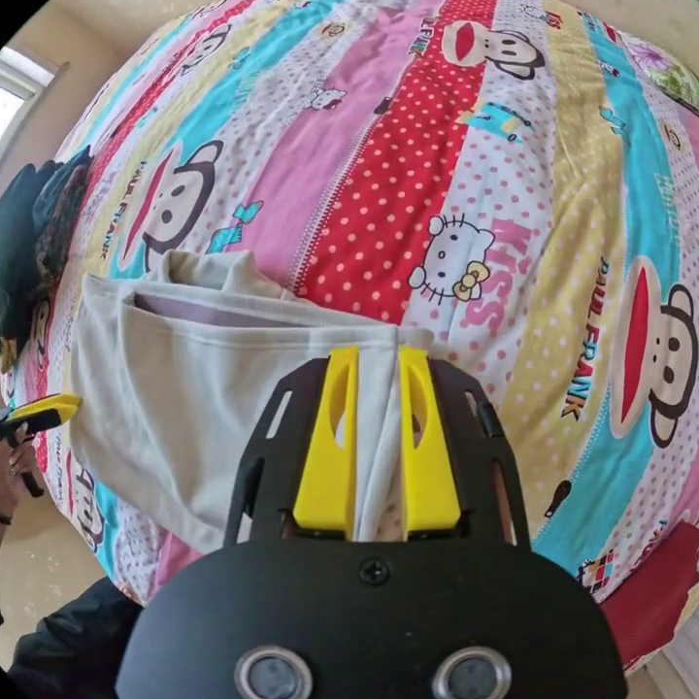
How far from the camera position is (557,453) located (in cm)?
19.7

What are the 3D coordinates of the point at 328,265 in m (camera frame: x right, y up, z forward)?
(-0.020, 0.079, 0.250)

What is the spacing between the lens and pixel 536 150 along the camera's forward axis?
0.679 ft

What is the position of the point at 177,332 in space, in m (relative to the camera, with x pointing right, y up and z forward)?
(-0.176, 0.019, 0.248)

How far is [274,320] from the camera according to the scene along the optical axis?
9.00 inches

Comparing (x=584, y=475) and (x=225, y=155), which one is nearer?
(x=584, y=475)

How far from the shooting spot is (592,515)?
18.2 centimetres

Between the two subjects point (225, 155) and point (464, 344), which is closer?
point (464, 344)

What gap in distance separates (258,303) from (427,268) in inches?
5.94

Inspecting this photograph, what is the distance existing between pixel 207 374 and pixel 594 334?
37.6cm

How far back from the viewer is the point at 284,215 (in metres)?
0.26

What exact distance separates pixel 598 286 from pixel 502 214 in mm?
125

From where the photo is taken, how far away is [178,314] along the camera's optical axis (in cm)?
24.7

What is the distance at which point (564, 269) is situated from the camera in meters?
0.20

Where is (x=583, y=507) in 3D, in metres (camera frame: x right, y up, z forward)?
(0.244, -0.165, 0.185)

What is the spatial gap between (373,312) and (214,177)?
0.904 feet

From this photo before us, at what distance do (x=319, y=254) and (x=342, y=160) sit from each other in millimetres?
116

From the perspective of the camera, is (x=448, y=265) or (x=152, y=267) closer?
(x=448, y=265)

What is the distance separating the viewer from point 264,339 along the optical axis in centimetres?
22.6

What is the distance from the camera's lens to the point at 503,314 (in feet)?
0.69

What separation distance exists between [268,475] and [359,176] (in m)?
0.28
